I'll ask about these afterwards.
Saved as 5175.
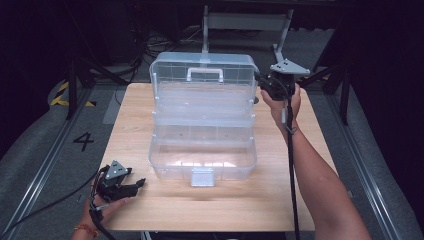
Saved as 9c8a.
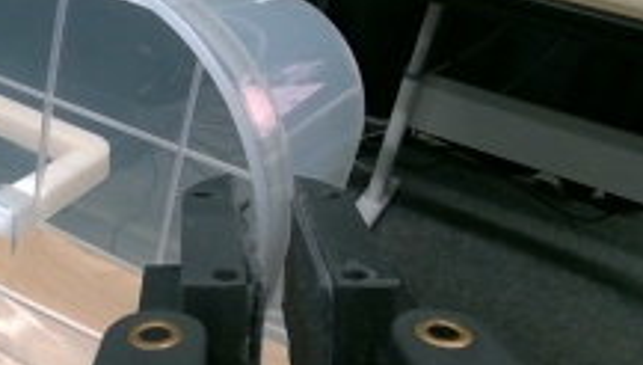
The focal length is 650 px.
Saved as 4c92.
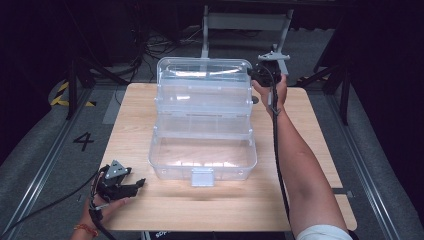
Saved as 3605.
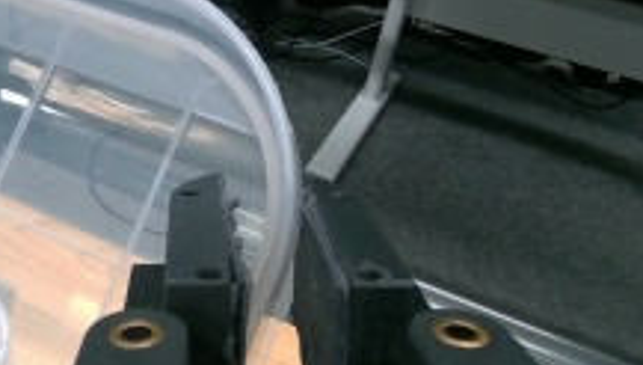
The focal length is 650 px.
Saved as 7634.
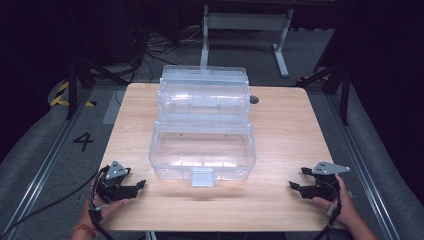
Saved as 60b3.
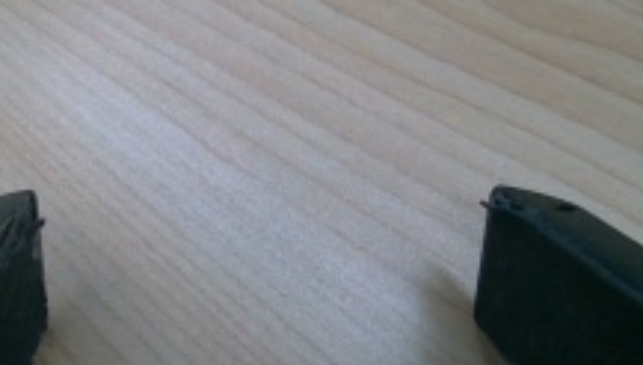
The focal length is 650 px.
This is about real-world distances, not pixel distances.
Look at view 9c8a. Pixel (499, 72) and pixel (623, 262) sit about 0.57 m from each other.
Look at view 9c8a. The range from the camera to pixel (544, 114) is 1.53 m.
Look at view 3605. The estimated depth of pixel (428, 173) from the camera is 1.49 m.
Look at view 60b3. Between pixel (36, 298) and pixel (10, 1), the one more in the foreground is pixel (36, 298).
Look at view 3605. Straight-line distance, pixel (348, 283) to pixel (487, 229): 1.36 m.
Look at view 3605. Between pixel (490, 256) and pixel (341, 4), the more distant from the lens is pixel (341, 4).
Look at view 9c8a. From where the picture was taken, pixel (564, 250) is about 1.77 m away.
